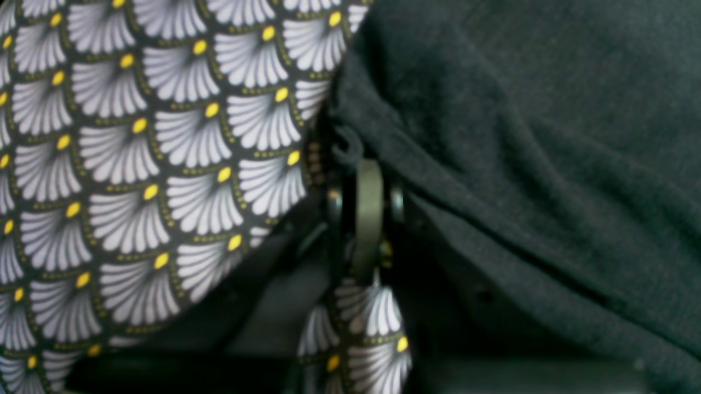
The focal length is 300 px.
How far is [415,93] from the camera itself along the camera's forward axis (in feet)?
0.380

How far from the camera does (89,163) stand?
114mm

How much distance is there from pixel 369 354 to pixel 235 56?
0.132m

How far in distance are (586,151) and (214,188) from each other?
0.147 meters

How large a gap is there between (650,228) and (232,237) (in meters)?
0.163

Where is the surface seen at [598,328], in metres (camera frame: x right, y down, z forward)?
(0.089, 0.047, 0.108)

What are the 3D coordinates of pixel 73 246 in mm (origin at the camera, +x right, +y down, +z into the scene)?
(-107, 18, 111)

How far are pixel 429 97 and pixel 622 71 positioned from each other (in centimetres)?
8.6

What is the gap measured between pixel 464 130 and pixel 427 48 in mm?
35

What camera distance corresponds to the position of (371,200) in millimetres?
92

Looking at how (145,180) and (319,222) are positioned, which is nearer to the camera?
(319,222)

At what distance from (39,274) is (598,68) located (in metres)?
0.237

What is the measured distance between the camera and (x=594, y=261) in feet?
0.366

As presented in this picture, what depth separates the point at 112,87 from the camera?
0.118 metres

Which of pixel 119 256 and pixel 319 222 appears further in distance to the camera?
pixel 119 256

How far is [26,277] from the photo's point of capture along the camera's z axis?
10.9 centimetres

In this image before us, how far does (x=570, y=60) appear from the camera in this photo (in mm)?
124

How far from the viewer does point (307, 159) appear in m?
0.120

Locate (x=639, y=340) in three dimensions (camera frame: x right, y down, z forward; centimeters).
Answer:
(10.4, 5.2, 10.7)

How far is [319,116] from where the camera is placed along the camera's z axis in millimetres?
122
